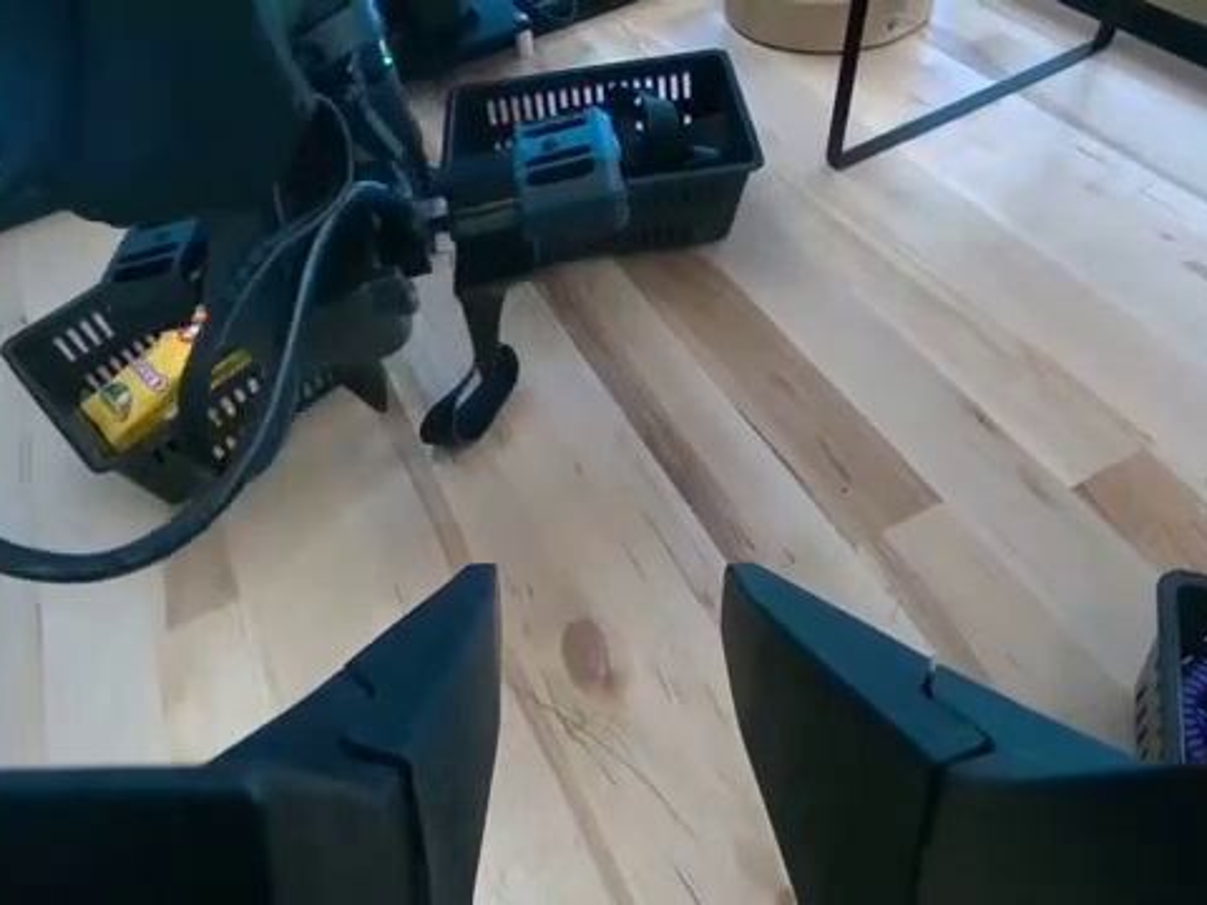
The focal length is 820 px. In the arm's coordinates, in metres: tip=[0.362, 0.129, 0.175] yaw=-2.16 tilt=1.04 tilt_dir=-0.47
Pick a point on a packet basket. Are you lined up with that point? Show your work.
Packet basket: at (159, 378)
Spot straight below the gripper: (706, 871)
Error right in the image ≈ -0.214 m
Error up in the image ≈ 0.194 m
Image right, in the arm's axes = (cos(yaw), sin(yaw)) = (cos(-2.16), sin(-2.16)) = (-0.556, -0.831)
Image up, in the arm's axes = (-sin(yaw), cos(yaw)) = (0.831, -0.556)
Move = error right × image right + error up × image up = -0.214 × (-0.556, -0.831) + 0.194 × (0.831, -0.556) = (0.280, 0.070) m
New position = tip + move = (0.362, 0.129) + (0.280, 0.070) = (0.642, 0.199) m
Distance to move = √(0.280² + 0.070²) = 0.289 m
Lined up (within 0.02 m)? 0.289 ≥ 0.02, so no
